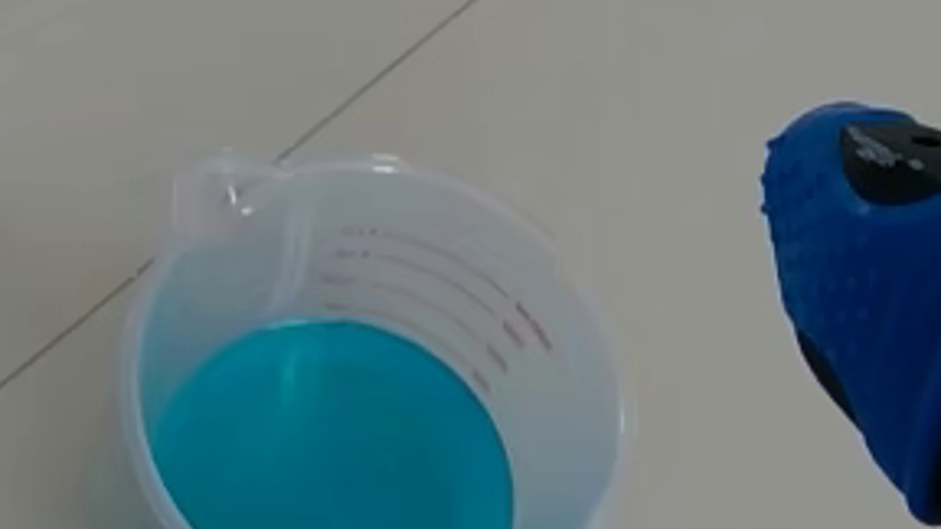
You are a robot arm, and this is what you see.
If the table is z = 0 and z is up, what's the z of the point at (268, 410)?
0.021 metres
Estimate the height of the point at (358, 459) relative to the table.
0.017 metres
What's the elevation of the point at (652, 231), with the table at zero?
0.000 metres
